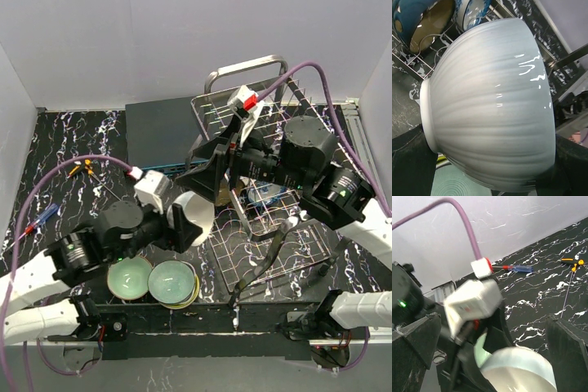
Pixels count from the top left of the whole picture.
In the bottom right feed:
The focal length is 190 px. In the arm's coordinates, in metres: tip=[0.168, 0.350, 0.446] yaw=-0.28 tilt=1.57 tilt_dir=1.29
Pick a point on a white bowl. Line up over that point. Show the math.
White bowl: pixel (522, 374)
Where the gripper would land: (518, 363)
Error right in the image ≈ 0.001 m
Error up in the image ≈ -0.009 m
Image right, in the arm's axes = (cos(yaw), sin(yaw)) = (cos(-0.28), sin(-0.28)) = (0.961, -0.276)
Image up, in the arm's axes = (-sin(yaw), cos(yaw)) = (0.276, 0.961)
Move = error right × image right + error up × image up = 0.001 × (0.961, -0.276) + (-0.009) × (0.276, 0.961) = (-0.002, -0.009) m
Goal = tip + move = (0.168, 0.350) + (-0.002, -0.009) = (0.166, 0.341) m
Distance to move = √((-0.002)² + (-0.009)²) = 0.009 m
Lined up already (within 0.02 m)? 0.009 < 0.02, so yes
